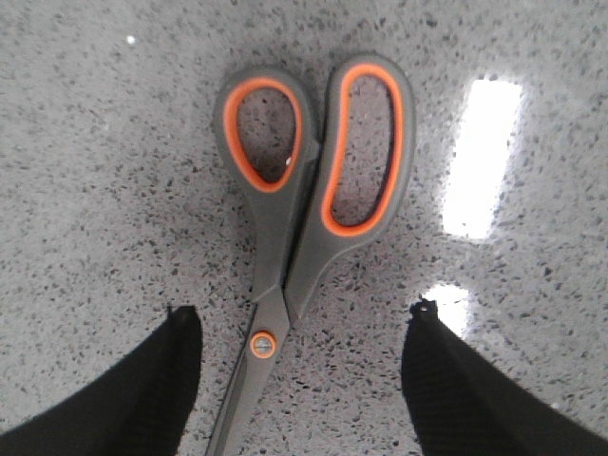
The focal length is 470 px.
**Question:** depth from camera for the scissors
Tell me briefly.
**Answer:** Approximately 183 millimetres.

